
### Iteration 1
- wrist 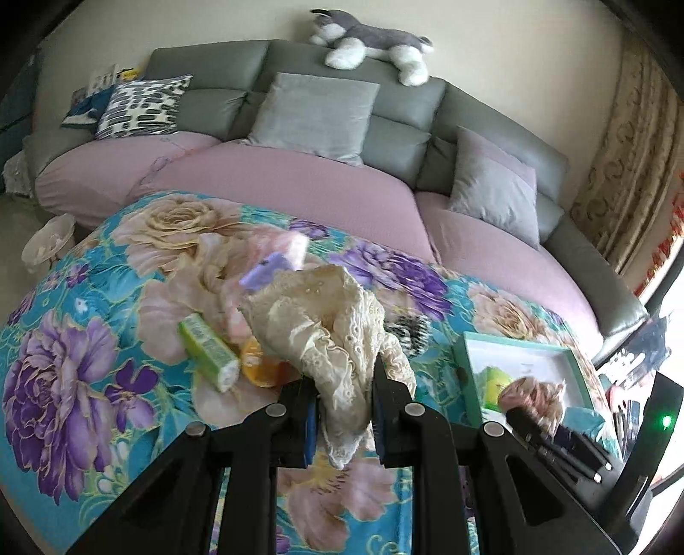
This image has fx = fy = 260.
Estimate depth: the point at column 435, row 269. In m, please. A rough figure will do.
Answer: about 0.46 m

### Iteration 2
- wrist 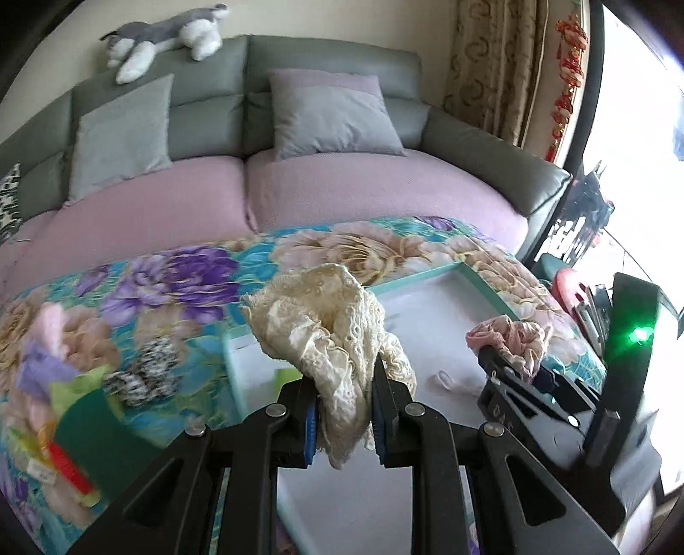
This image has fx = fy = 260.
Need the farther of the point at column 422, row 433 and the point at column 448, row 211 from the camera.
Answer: the point at column 448, row 211
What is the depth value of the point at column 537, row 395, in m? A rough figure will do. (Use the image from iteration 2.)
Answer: about 0.11 m
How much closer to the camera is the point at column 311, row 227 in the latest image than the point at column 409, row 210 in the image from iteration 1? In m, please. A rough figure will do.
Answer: 0.26 m

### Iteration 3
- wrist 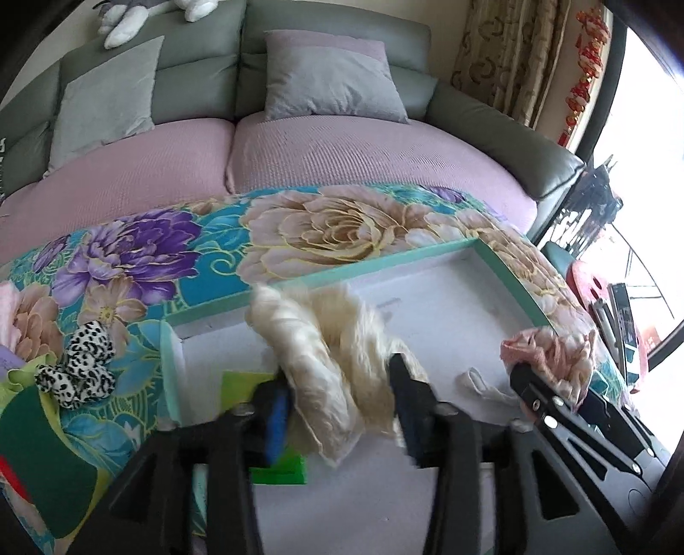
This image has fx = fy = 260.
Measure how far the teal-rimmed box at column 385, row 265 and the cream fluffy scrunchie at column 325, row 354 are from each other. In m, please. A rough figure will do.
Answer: about 0.12 m
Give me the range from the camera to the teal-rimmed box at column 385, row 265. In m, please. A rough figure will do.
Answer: about 0.21 m
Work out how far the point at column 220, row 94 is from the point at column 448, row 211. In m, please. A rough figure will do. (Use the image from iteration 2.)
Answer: about 0.86 m
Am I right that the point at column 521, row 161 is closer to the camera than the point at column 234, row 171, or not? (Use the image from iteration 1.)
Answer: nope

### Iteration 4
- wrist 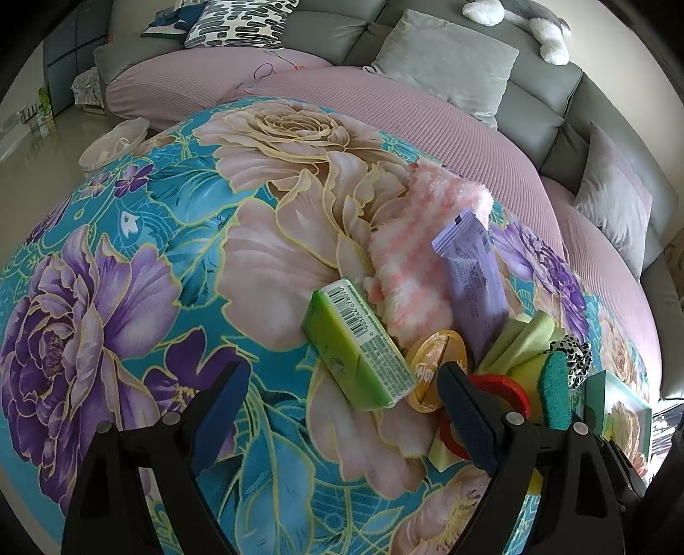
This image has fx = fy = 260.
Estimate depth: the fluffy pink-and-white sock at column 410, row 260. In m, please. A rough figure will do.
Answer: about 0.17 m
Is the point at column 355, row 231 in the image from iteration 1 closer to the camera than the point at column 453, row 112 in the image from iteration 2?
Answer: yep
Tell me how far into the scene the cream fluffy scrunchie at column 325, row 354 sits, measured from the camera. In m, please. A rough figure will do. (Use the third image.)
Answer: about 0.11 m
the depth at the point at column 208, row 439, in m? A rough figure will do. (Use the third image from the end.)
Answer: about 0.06 m
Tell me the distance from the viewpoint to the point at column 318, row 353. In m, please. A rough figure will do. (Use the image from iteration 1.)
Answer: about 0.10 m
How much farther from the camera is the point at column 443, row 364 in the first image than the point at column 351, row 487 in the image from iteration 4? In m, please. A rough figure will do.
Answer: 0.18 m
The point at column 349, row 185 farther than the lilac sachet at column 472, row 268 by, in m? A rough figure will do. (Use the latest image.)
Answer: about 0.08 m
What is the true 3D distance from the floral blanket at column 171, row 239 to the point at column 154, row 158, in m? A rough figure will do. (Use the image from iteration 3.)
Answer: about 0.29 m
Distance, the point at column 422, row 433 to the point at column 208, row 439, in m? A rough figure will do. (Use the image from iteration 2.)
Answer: about 0.06 m
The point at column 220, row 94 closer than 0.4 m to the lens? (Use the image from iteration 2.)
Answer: nope
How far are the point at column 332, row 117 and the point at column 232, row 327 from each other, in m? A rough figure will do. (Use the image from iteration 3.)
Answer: about 0.60 m
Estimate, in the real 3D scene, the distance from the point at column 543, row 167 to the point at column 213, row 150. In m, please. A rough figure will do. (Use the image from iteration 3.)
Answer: about 0.87 m
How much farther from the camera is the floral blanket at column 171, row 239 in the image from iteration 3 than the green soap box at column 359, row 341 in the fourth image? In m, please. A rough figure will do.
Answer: 0.11 m
